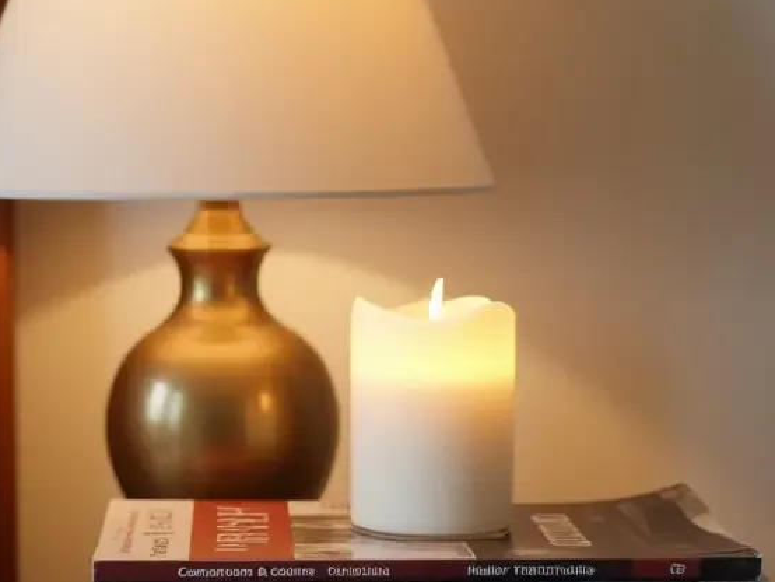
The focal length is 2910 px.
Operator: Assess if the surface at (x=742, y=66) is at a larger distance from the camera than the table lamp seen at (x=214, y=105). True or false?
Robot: True
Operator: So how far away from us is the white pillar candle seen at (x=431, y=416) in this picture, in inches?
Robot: 47.6 inches
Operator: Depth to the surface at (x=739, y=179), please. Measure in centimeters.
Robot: 144.5 centimeters
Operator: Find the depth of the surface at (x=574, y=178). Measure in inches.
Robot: 56.9 inches
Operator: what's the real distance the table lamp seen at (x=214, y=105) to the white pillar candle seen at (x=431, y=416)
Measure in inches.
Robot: 6.2 inches
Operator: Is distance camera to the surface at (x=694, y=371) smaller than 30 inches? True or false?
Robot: False
